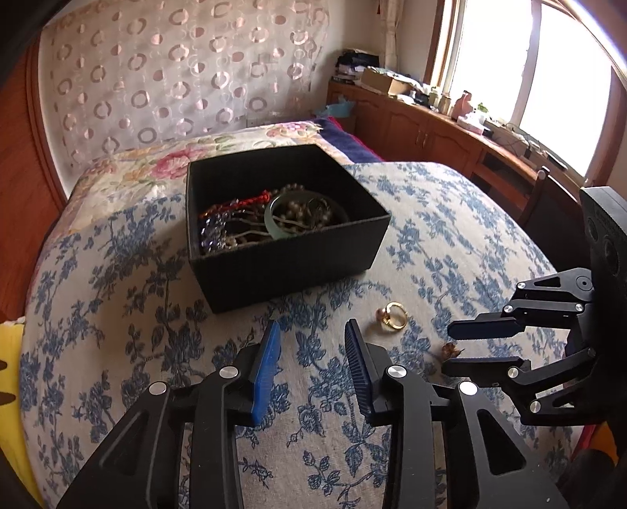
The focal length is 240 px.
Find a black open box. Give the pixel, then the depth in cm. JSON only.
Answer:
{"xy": [298, 259], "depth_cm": 14.5}

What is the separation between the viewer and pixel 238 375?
0.07 m

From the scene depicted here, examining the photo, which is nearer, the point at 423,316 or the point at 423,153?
the point at 423,316

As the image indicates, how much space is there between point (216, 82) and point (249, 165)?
1872 mm

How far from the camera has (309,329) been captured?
157mm

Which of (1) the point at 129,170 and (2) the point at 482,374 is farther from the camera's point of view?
(1) the point at 129,170

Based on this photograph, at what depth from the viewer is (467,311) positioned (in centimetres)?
17.8

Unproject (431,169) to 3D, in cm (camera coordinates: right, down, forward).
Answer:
(20.9, -17.0, 36.4)

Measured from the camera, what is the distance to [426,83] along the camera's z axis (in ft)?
4.41

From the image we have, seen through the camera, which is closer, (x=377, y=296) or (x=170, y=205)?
(x=377, y=296)

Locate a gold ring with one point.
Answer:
(394, 316)

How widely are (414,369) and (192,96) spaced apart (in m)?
2.08

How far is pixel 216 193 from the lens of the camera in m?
0.21

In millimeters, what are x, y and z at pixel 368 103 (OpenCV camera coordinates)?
(419, -1237, 1488)

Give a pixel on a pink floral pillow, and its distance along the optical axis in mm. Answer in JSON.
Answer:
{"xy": [165, 165], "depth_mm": 861}

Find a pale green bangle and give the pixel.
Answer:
[272, 225]

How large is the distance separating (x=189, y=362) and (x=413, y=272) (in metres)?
0.19

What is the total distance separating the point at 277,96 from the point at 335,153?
3.842 feet

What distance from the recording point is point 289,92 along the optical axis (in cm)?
165.8

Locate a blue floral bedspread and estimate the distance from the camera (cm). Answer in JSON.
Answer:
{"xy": [451, 219], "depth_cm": 26.6}

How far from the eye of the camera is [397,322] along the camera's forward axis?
6.56 inches

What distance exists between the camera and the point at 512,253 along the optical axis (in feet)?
0.80
